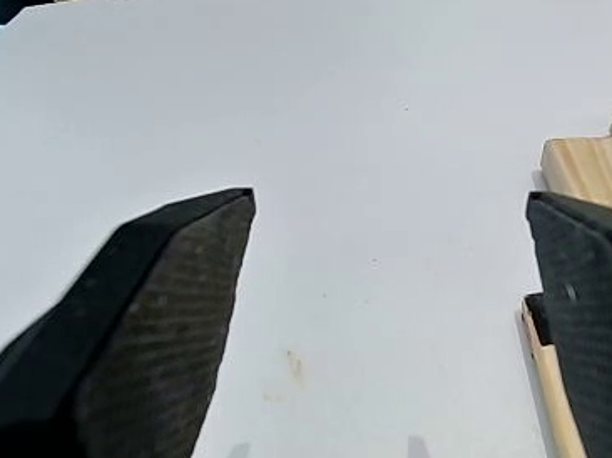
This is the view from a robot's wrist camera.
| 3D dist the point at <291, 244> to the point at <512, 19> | 22.9 cm. |
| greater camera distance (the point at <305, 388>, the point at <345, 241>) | The point at <345, 241>. |
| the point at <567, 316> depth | 7.8 cm. |
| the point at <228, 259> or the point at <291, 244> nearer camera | The point at <228, 259>. |
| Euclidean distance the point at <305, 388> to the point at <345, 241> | 6.8 cm. |
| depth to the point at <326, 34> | 36.9 cm. |
